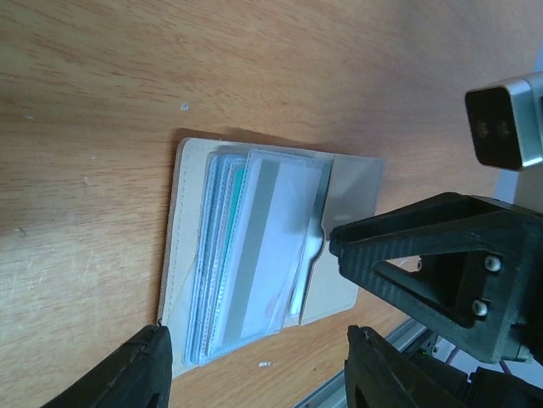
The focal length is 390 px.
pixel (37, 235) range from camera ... 0.11 m.
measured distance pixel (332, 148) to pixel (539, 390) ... 0.38 m.
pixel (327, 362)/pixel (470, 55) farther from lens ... Pixel (470, 55).
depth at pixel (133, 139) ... 0.13 m.
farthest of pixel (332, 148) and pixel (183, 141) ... Pixel (332, 148).
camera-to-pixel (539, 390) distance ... 0.41 m.
